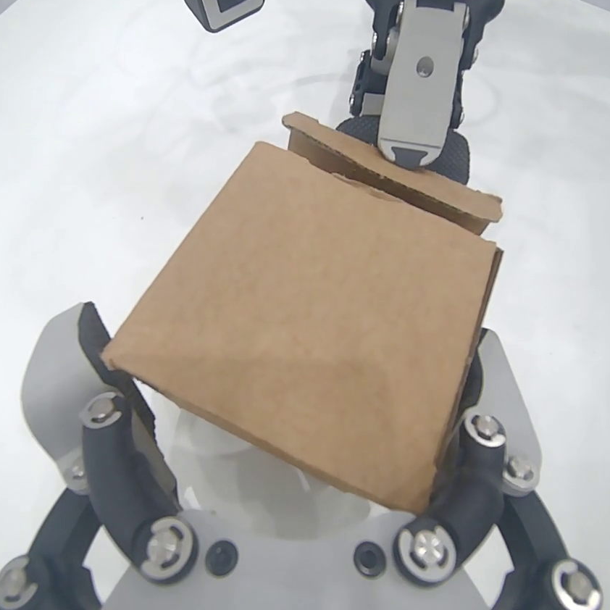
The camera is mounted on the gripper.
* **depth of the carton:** 3.6 in.
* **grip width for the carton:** 3.4 in.
